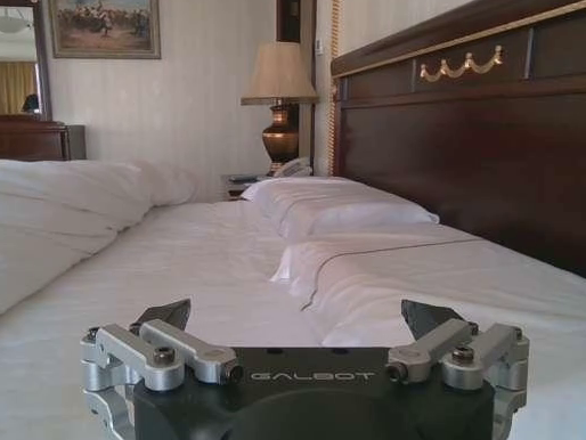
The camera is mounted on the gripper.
<question>How much distance separates the camera from the spot at pixel x=413, y=14? I need it in metres.</question>
<answer>It's about 1.42 m away.</answer>
<question>Now find how far the spot at pixel x=413, y=14 is from the spot at pixel x=165, y=23. I need it in metres.</question>
<answer>Just about 2.56 m.</answer>
<question>How much further away from here is the spot at pixel x=157, y=182 than the spot at pixel x=254, y=270? I need it in metres.</question>
<answer>0.44 m farther.</answer>
